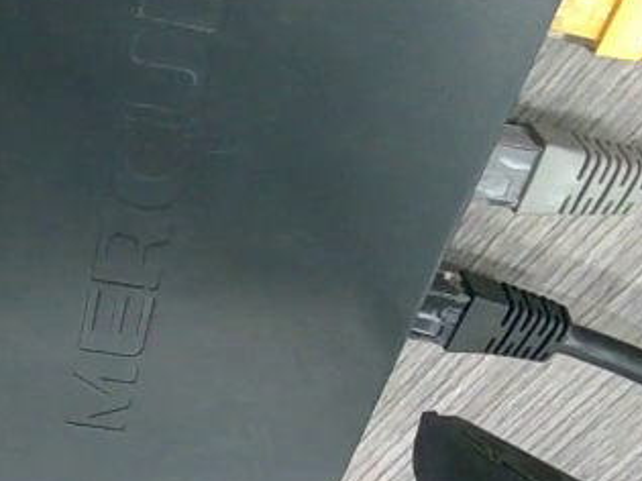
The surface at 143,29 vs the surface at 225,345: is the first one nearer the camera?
Yes
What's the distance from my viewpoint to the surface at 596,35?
14.1 cm or so.
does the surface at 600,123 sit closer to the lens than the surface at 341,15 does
No
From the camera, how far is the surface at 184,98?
Its depth is about 12.6 cm.
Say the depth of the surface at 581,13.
The depth is 13.8 cm.
